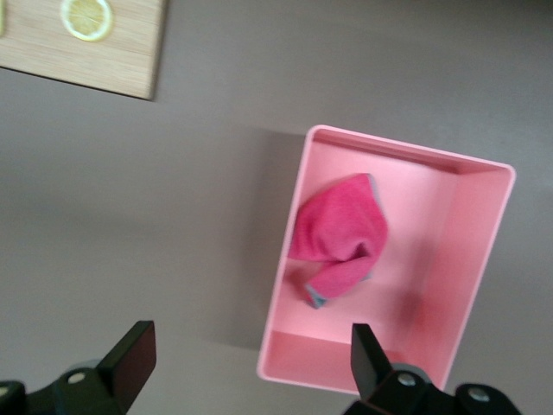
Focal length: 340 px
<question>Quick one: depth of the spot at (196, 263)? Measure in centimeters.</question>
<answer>49.9 cm.</answer>
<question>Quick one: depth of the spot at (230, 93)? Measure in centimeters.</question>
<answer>45.3 cm.</answer>
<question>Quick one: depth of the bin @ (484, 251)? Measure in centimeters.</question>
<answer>40.4 cm.</answer>
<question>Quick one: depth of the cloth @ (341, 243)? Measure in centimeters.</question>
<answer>44.1 cm.</answer>
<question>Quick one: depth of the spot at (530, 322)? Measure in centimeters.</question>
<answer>52.4 cm.</answer>
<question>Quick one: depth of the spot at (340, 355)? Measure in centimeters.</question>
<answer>49.4 cm.</answer>
